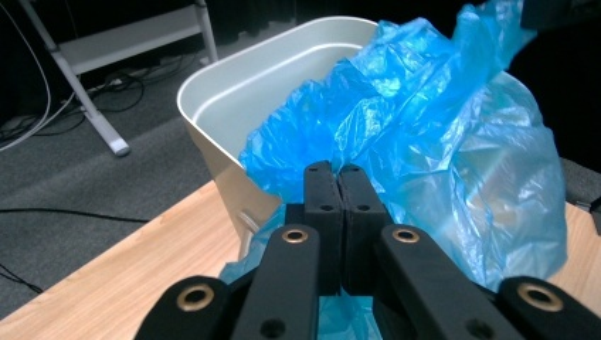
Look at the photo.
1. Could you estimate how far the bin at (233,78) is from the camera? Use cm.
21.4cm.
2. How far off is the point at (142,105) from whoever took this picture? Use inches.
66.4in.
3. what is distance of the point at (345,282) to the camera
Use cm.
8.4cm.
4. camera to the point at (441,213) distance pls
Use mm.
123mm.
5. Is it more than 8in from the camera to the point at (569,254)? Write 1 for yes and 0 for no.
1
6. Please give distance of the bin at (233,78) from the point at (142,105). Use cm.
171.6cm.
